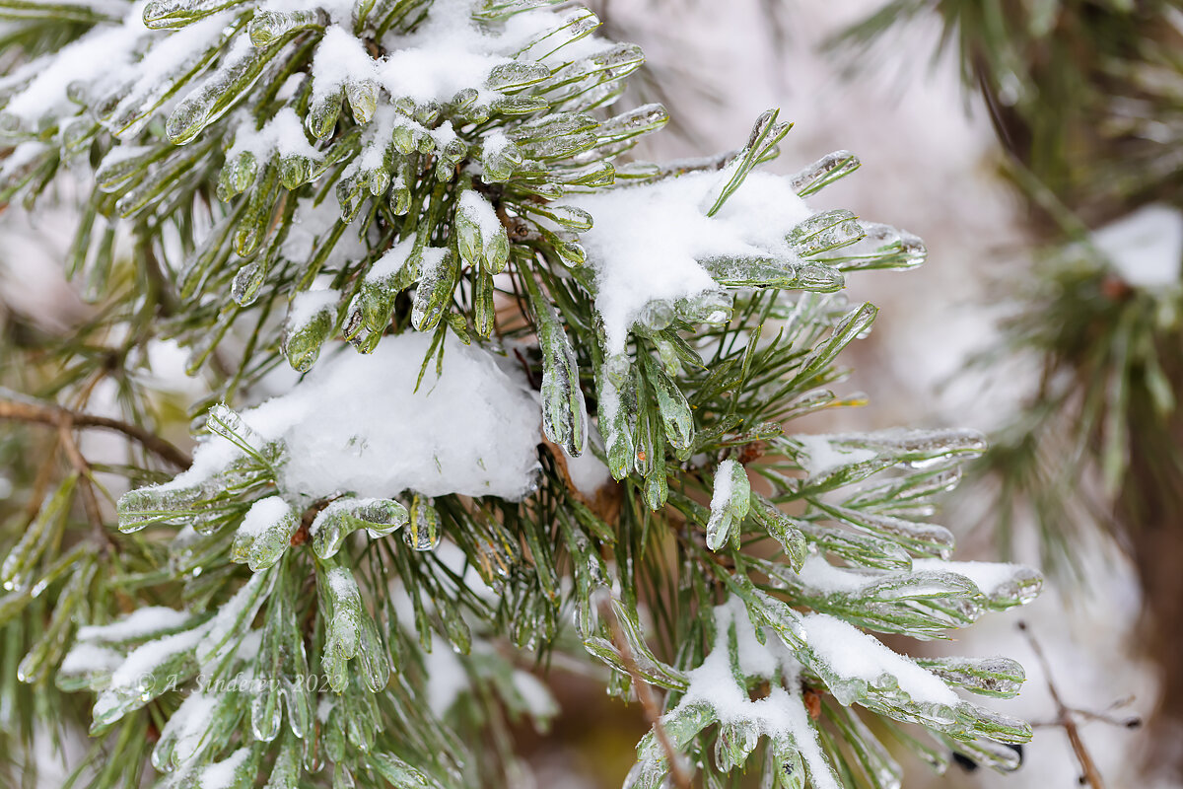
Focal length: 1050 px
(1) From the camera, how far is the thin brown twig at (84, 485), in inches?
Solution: 13 inches
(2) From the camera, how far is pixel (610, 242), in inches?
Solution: 10 inches
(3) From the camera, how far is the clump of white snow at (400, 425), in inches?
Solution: 11 inches
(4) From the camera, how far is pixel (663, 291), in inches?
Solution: 9 inches
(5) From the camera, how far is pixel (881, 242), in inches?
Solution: 10 inches
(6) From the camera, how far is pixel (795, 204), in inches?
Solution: 10 inches
